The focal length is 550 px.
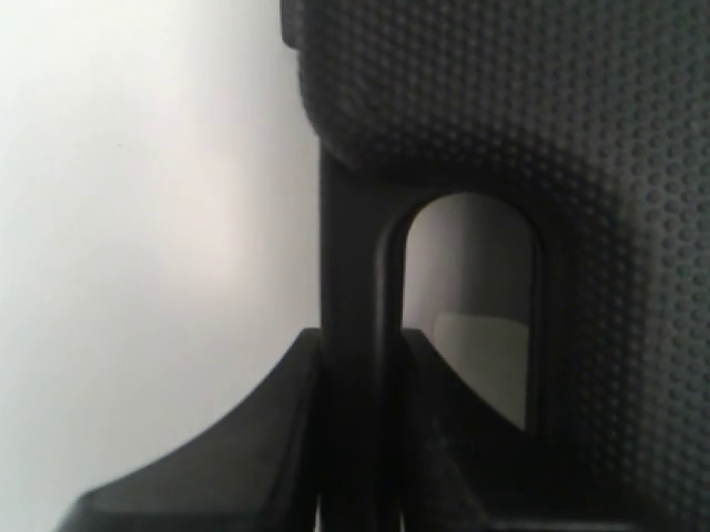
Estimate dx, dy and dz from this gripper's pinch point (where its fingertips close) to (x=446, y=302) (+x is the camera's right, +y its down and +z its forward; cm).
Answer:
(2.2, -1.9, 1.9)

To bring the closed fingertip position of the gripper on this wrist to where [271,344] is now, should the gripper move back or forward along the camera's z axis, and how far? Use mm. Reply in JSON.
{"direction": "forward", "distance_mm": 27}

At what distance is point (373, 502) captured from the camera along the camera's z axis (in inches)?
3.87

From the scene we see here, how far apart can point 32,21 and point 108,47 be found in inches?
1.02

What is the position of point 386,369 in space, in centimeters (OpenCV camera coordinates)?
(0.6, 2.2, 9.5)

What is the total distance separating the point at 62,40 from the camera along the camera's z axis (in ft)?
0.509

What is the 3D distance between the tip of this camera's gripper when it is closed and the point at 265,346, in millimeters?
38

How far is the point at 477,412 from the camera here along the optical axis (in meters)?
0.081

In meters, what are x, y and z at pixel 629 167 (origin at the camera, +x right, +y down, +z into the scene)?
(0.034, -0.009, 0.068)

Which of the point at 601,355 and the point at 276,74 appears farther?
the point at 276,74

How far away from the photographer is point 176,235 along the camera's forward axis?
151 mm

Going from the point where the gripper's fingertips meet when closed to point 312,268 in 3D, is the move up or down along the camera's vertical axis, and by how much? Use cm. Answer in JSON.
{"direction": "up", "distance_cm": 2.7}

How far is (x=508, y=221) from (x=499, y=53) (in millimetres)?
70

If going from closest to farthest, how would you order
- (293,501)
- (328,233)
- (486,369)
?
(293,501) → (328,233) → (486,369)

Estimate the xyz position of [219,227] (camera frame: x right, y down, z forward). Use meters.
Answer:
(-0.036, -0.004, 0.148)

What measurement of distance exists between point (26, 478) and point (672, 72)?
7.74 inches

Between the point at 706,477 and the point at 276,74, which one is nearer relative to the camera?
the point at 706,477

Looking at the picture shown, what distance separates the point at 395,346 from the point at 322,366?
14 mm

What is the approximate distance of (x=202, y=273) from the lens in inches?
5.90

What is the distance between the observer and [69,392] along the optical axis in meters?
0.164

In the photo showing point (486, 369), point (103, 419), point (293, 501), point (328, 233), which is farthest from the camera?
point (103, 419)

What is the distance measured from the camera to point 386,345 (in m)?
0.094

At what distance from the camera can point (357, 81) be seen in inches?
2.86

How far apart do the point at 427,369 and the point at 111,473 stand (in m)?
0.117

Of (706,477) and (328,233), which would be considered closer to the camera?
(706,477)

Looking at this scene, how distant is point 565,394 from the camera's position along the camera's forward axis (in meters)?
0.079

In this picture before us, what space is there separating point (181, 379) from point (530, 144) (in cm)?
12.1
